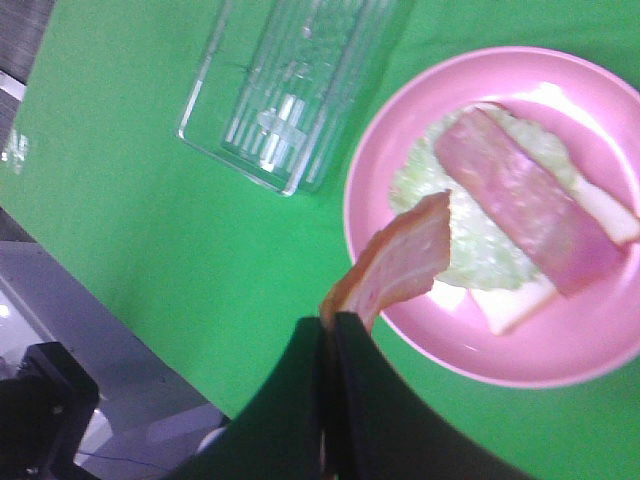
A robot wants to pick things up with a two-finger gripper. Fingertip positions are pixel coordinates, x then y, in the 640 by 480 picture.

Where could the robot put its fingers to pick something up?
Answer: [[212, 171], [238, 144]]

